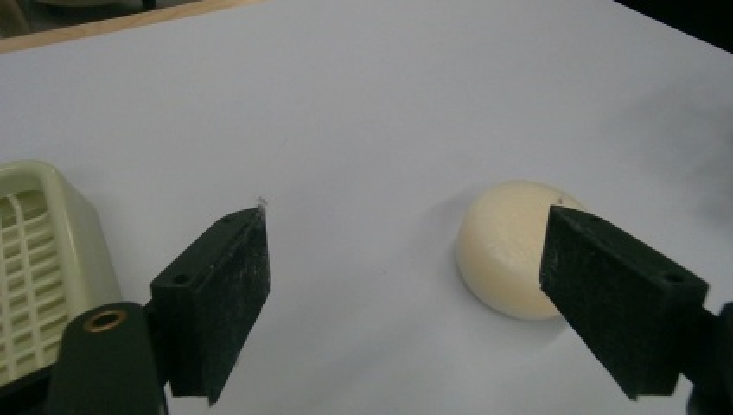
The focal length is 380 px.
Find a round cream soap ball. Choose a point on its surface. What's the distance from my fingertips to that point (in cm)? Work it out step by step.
Where the fingertips would meet: pixel (398, 232), depth ~ 11.4 cm
Round cream soap ball: pixel (500, 244), depth ~ 16.5 cm
Forward = object depth - fingertip depth = 16.5 - 11.4 = 5.1 cm
Right of the fingertips ~ 4.9 cm
Down from the fingertips ~ 0.9 cm
Straight-line distance = sqrt(forward**2 + right**2 + down**2) = sqrt(5.1**2 + 4.9**2 + 0.9**2) = 7.1 cm
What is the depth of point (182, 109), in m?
0.26
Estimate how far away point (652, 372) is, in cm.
6.7
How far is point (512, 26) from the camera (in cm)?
36.3
